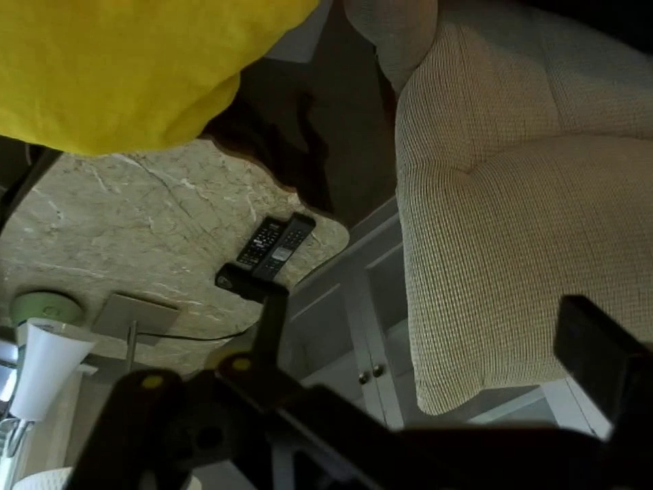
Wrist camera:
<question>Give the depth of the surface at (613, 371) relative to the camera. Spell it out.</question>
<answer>thirteen centimetres</answer>
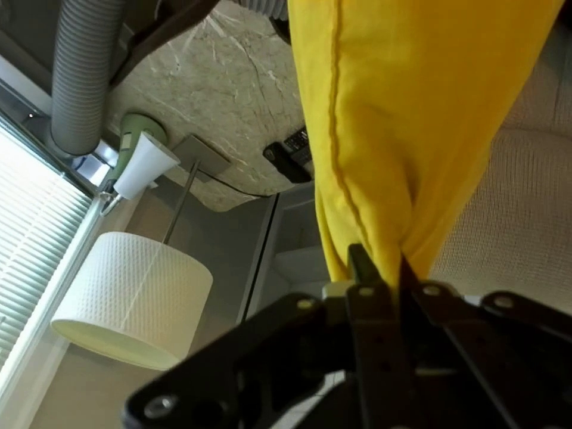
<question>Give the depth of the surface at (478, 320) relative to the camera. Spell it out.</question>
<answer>eleven centimetres</answer>
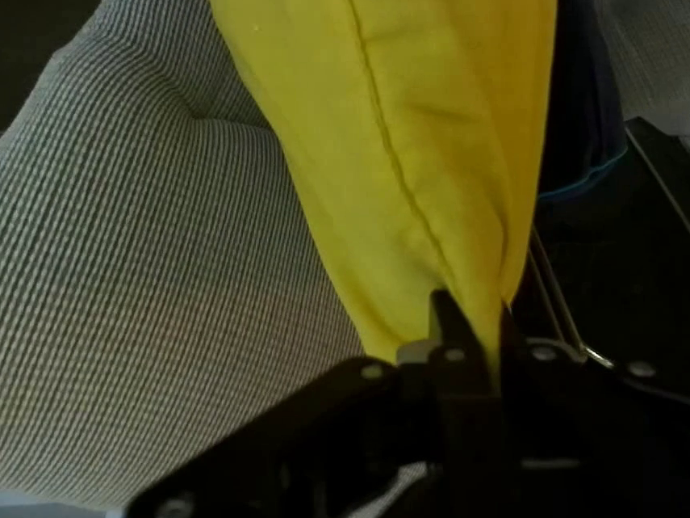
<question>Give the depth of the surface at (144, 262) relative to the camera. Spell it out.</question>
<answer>forty centimetres</answer>
